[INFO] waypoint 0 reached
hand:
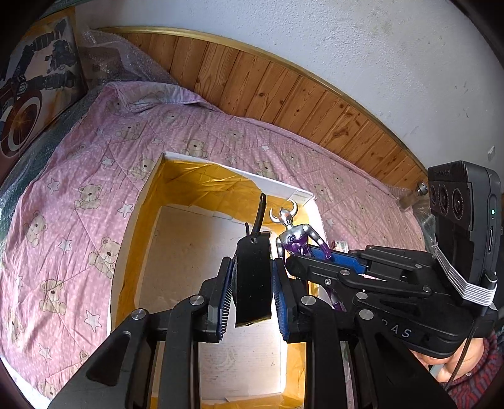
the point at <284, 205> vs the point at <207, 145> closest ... the point at <284, 205>
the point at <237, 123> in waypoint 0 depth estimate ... 20.8 inches
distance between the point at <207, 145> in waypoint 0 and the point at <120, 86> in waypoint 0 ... 11.9 inches
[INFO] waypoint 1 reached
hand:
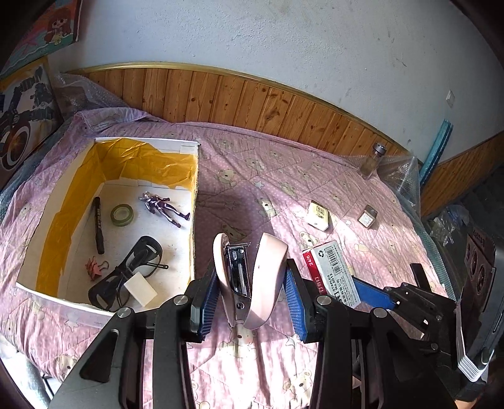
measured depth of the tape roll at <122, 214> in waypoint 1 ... 12.2 inches
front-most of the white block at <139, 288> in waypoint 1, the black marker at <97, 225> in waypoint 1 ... the white block
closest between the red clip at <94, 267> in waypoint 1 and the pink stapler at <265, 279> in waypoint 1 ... the pink stapler
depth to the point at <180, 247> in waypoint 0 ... 11.0 inches
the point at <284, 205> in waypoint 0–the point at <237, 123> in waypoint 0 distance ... 14.0 inches
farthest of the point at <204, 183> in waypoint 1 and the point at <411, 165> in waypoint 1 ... the point at <411, 165> in waypoint 1
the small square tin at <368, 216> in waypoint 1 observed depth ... 19.7 inches
